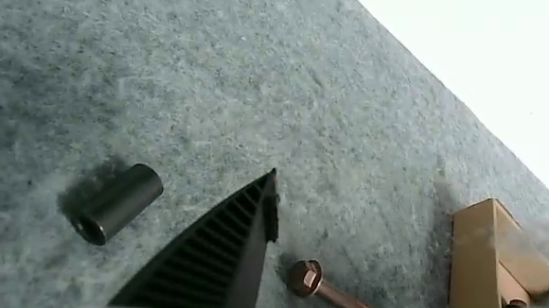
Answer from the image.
Q1. How far is the dark sleeve seen at column 116, row 202 from where the picture was taken? (in inches)
A1. 6.5

Q2. Hey, how wide's the dark sleeve seen at column 116, row 202? (in inches)
A2. 0.7

Q3. How far off is the copper bolt seen at column 333, row 294 from whoever took this picture? (in inches)
A3. 9.1

